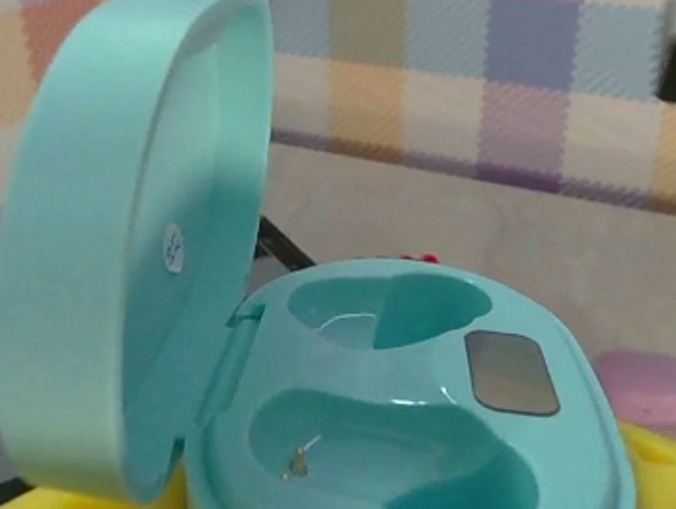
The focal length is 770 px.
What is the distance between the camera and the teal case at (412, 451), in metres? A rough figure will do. 0.07 m
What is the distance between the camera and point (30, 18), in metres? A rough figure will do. 0.62 m
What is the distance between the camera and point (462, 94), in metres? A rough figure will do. 0.77 m
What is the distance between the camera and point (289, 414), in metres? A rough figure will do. 0.07 m
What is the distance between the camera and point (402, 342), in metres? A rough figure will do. 0.10 m
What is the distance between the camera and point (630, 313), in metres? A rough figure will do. 0.52 m
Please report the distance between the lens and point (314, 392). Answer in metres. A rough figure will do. 0.07 m
